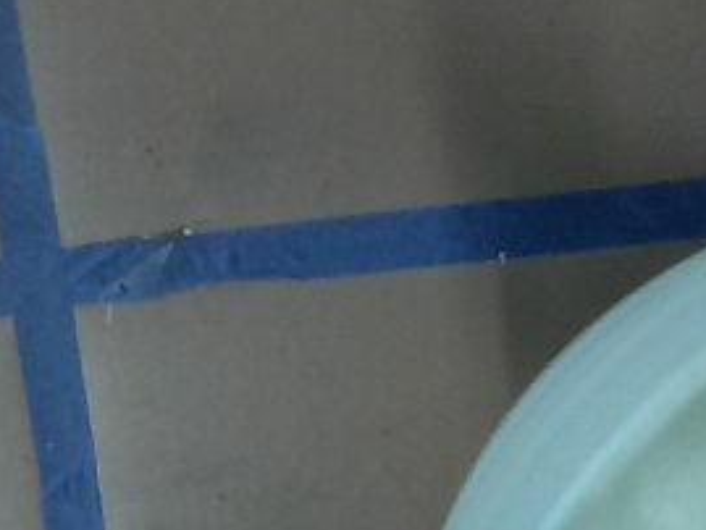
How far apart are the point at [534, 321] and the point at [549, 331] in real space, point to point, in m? 0.003
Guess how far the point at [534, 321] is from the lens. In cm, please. 20.3
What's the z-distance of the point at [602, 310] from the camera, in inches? 8.0
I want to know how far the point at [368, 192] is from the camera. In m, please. 0.197
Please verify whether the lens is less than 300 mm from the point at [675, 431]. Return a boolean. true
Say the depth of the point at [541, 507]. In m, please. 0.136
